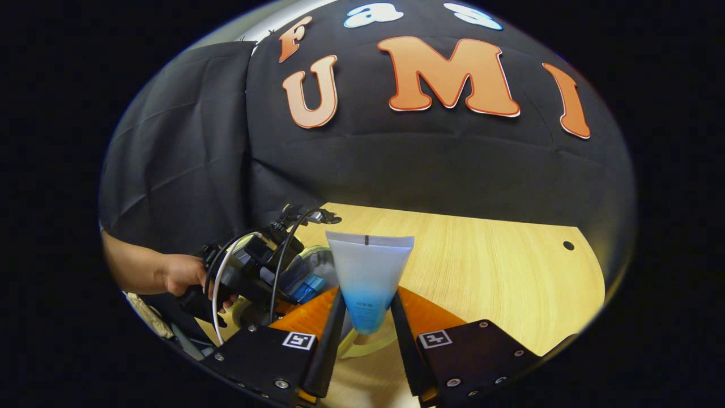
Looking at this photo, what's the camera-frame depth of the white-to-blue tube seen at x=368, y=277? 10.5 cm
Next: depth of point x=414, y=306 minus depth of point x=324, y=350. 4.2 cm
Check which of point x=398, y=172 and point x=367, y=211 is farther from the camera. point x=367, y=211
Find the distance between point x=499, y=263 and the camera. 35.7 cm
